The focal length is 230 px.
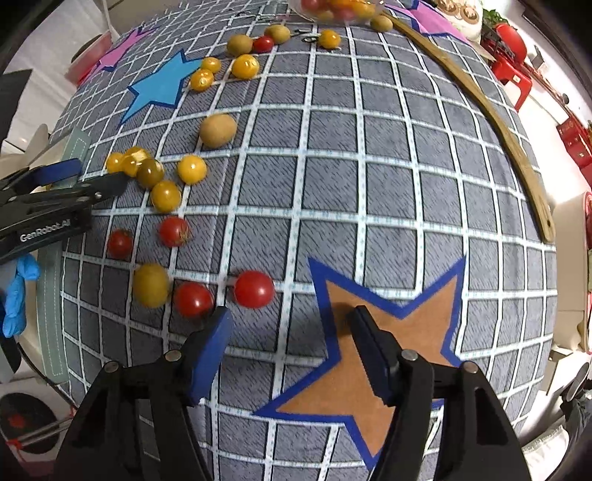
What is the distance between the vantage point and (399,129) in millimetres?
136

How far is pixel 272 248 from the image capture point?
0.433ft

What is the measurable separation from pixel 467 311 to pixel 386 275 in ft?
0.221

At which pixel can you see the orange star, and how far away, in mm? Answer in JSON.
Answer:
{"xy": [350, 382], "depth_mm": 116}

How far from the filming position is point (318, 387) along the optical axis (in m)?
0.117

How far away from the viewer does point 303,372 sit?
0.119 m

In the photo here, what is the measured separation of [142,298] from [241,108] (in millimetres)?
153

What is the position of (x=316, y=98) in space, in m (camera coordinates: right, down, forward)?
(0.019, -0.118, 0.145)

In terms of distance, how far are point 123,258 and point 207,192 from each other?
8.0cm

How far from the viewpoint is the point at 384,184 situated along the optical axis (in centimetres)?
13.1

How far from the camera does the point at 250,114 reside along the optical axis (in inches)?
5.75

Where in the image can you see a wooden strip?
[492, 111]

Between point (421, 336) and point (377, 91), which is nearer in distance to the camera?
point (421, 336)

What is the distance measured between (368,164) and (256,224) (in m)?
0.082

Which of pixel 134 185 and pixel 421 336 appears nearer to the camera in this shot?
pixel 421 336

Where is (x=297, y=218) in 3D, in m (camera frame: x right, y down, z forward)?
(0.004, -0.020, 0.133)

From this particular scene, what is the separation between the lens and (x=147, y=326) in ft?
0.429

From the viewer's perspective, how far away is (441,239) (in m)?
0.124
